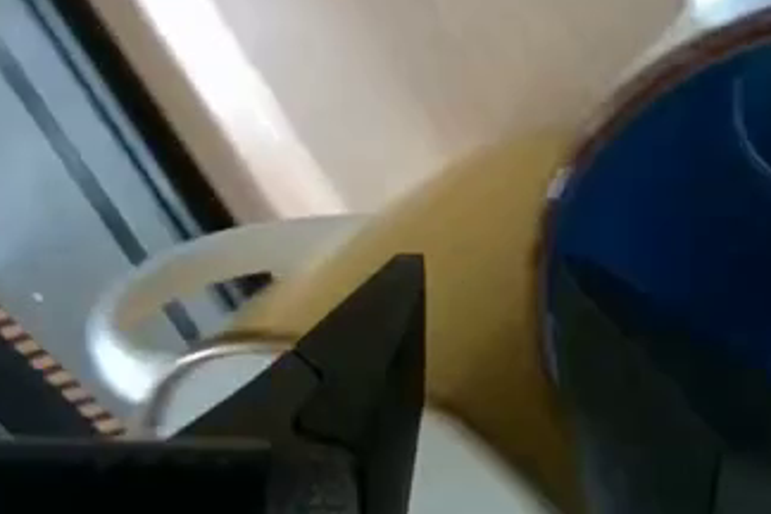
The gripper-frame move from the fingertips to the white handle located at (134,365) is 2.8 inches to the left, 1.5 inches down and 1.4 inches forward.
